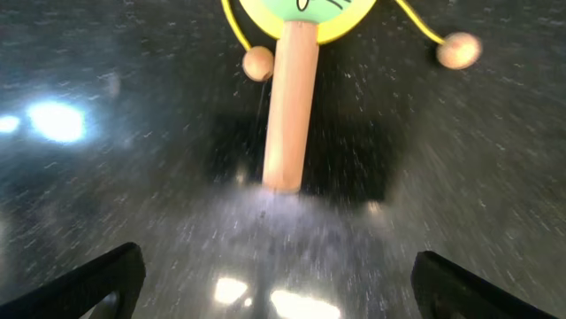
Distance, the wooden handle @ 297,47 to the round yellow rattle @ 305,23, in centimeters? 0.8 cm
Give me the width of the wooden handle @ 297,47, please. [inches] 0.5 in
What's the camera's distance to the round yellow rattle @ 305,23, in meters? 0.093 m
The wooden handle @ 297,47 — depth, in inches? 3.7 in
